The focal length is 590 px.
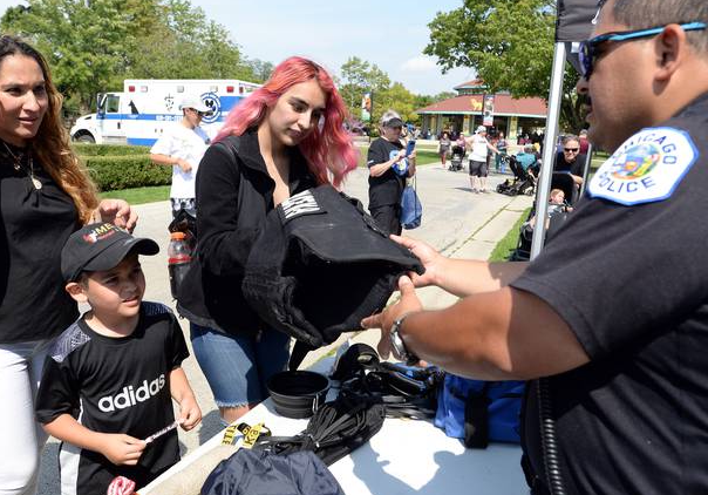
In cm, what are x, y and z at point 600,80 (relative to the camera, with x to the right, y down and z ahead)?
(53, -36, 126)

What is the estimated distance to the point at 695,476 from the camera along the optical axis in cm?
108

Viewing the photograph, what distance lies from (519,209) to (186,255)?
12108mm

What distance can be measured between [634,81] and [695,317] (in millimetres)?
497

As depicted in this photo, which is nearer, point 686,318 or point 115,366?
point 686,318

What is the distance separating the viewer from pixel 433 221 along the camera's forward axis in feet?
40.3

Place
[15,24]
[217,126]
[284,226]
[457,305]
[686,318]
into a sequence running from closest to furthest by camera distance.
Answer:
[686,318], [457,305], [284,226], [217,126], [15,24]

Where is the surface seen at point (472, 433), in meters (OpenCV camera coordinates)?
(0.51, 0.79, 2.46)

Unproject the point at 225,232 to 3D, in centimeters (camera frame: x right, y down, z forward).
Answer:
(-50, -6, 231)

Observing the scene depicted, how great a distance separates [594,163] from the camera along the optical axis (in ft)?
67.4

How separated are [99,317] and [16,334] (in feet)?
0.92

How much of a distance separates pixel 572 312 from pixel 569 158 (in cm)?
959

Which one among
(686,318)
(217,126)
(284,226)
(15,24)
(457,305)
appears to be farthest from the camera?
(15,24)

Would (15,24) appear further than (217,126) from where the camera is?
Yes

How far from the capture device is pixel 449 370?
1.33 m

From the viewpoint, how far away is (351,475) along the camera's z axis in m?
2.23

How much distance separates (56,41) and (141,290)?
31108 millimetres

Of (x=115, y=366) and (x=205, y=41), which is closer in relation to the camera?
(x=115, y=366)

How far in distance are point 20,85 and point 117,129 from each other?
24.2m

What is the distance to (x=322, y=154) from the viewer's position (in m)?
2.78

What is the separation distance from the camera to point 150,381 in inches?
91.2

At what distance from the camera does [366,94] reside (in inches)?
2496

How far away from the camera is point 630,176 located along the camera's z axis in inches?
40.2
